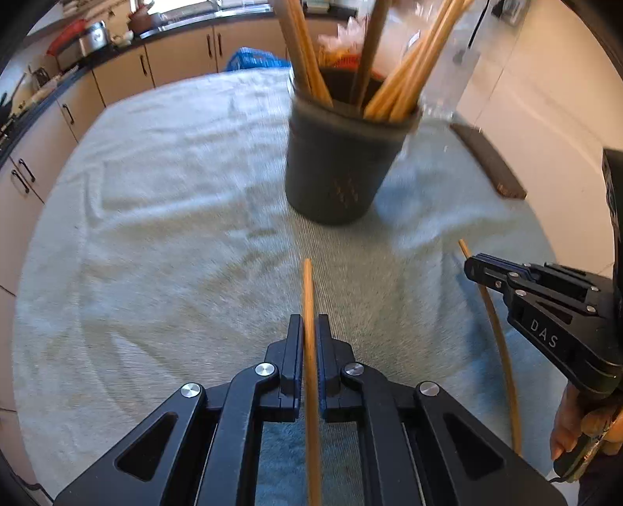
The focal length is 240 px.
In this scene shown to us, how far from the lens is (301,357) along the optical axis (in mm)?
88

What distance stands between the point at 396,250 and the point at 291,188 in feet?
0.312

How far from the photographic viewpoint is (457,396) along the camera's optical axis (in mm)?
130

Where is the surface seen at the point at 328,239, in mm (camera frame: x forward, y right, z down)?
(181, 13, -10)

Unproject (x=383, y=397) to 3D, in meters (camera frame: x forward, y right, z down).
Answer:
(0.060, 0.021, 0.043)

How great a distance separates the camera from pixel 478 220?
216 mm

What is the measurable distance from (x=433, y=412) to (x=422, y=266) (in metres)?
0.144

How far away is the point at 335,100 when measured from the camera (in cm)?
14.3

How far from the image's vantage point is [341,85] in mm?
140

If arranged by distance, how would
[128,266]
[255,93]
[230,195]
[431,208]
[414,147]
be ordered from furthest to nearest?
1. [255,93]
2. [414,147]
3. [431,208]
4. [230,195]
5. [128,266]

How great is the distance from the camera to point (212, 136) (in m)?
0.231

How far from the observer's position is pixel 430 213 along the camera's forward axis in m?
0.209

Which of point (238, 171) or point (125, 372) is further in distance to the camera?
point (238, 171)

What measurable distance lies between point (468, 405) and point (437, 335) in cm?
6.7

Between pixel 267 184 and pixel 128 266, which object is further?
pixel 267 184

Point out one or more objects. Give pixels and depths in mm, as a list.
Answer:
- flat dark phone-like slab (487,163): 270 mm
- dark grey cup (339,163): 132 mm
- pale grey-green towel (154,233): 166 mm

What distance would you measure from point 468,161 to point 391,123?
25.9cm

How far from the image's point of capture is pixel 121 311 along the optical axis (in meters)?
0.133
